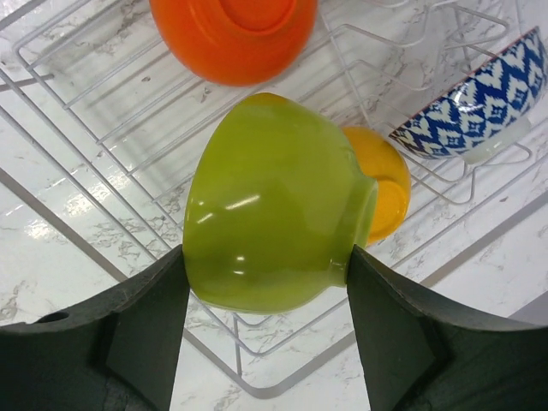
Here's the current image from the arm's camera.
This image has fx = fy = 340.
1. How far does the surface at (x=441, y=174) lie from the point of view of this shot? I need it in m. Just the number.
0.372
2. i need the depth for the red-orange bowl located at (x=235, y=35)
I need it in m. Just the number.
0.189
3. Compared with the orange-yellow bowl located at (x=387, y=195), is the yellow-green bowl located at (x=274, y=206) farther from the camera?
No
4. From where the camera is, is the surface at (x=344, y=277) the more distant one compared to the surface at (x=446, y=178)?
No
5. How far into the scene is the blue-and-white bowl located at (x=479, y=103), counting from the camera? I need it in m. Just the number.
0.208
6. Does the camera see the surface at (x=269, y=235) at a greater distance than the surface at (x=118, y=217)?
No
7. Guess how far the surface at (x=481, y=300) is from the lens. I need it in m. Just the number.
0.483
